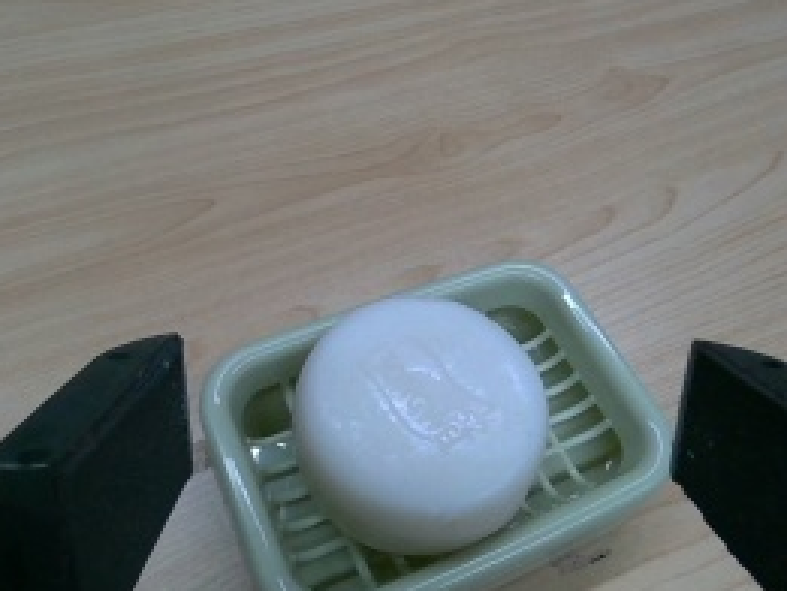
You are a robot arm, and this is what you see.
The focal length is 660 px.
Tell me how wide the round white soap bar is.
2.4 in wide.
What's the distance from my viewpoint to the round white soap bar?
The camera is 6.3 in from the round white soap bar.
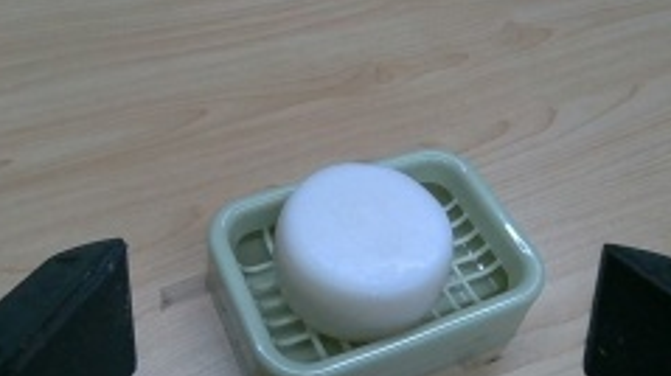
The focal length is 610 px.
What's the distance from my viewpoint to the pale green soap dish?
The camera is 8.1 in from the pale green soap dish.
